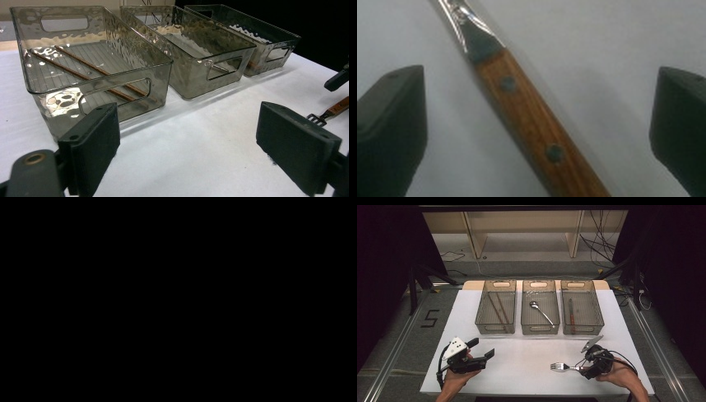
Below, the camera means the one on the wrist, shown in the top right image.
Q: The handle seen at <545, 144> and the point at <497, 140>: which one is nearer to the camera?
A: the handle seen at <545, 144>
Q: How far does the camera sit from the point at <530, 108>? I need it in cm.
A: 11.7 centimetres
Q: I'm checking: the point at <603, 72> further than 5 centimetres from the camera?
A: yes
Q: Find the distance between the point at <578, 59> and the camera. I need it in cm.
A: 12.9 centimetres
Q: Less than 5.6 centimetres between the lens and the point at <414, 2>?
A: no
